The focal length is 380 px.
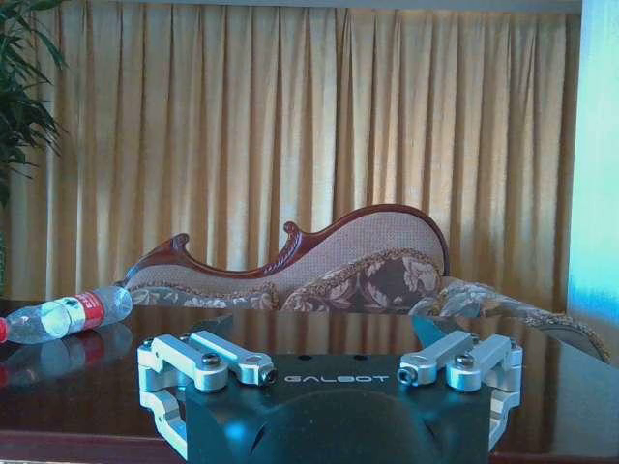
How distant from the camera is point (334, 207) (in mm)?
2414

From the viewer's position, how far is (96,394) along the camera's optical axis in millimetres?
396

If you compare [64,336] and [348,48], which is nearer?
[64,336]

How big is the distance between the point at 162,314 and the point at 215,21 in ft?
7.58

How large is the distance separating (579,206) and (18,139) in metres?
2.96

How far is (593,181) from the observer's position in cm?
190.5

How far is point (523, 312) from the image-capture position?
1140mm

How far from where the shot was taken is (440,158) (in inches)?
97.55

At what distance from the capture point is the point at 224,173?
246.1cm

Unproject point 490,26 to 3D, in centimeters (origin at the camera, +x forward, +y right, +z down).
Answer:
(245.1, 120.5, -135.5)

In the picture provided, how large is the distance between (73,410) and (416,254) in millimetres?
1505

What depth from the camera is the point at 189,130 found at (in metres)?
2.45

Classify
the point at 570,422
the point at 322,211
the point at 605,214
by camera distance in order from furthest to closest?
the point at 322,211
the point at 605,214
the point at 570,422

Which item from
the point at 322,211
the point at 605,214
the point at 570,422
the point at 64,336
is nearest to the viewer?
the point at 570,422

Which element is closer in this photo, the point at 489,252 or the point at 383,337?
the point at 383,337

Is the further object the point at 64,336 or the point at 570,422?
the point at 64,336

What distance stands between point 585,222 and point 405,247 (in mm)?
981

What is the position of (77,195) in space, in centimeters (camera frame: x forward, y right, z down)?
(247.4, -150.3, -25.1)

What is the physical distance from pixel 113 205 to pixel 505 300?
2.32 m

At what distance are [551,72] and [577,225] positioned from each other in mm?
1113

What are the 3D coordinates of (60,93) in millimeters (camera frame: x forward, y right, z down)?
(2444, -1602, -918)

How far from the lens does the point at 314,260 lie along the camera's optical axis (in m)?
1.90

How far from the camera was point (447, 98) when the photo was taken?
8.075 feet
